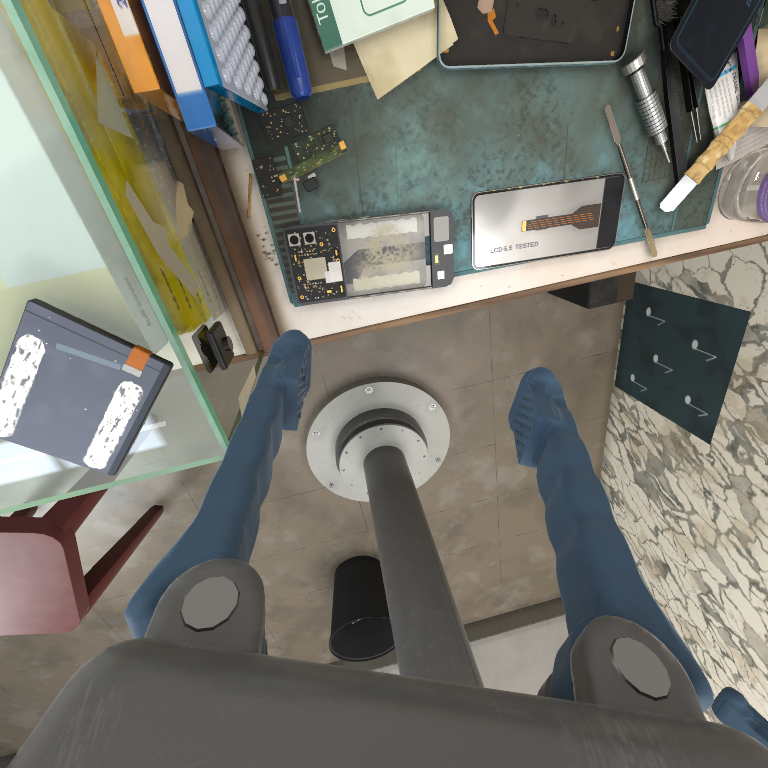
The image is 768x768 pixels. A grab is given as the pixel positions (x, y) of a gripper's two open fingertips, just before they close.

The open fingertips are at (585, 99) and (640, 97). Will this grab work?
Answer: No

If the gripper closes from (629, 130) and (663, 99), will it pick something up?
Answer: Yes

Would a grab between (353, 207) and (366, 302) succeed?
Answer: Yes

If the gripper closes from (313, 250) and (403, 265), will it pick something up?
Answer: No

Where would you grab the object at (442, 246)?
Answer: [[364, 302], [377, 207]]

